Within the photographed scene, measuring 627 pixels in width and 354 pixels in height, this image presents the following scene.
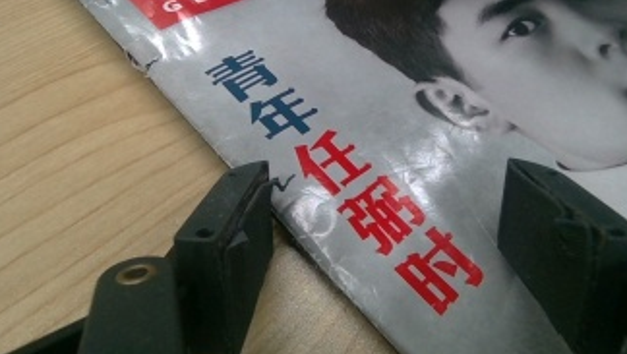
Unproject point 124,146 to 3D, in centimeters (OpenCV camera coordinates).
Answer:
(-5.4, -0.9, 12.4)

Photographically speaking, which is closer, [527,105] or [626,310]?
[626,310]

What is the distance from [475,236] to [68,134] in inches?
4.62

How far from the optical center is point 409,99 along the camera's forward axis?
12.3 centimetres

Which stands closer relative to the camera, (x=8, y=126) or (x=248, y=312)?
(x=248, y=312)

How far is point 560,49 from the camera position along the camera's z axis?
132mm

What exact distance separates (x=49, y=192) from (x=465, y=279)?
11.0cm

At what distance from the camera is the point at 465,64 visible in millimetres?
129

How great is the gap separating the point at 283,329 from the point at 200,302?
35mm

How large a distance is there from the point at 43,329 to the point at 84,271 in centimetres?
1.4

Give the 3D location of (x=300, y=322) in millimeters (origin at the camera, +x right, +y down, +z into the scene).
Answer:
(-3, 33, 98)

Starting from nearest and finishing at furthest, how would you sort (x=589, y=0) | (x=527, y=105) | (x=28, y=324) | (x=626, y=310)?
(x=626, y=310) → (x=28, y=324) → (x=527, y=105) → (x=589, y=0)

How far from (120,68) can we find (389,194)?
97mm

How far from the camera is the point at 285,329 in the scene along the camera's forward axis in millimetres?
97

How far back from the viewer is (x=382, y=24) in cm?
13.9

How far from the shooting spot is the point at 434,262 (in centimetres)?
9.9

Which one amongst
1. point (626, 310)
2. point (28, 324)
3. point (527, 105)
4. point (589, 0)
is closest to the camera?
point (626, 310)

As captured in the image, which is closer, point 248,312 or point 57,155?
point 248,312

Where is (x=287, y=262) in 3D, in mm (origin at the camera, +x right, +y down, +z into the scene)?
(-6, 21, 105)

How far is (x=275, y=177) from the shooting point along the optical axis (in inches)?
4.24

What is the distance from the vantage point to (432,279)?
0.097m

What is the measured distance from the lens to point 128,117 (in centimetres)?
12.9

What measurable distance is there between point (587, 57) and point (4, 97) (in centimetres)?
18.5
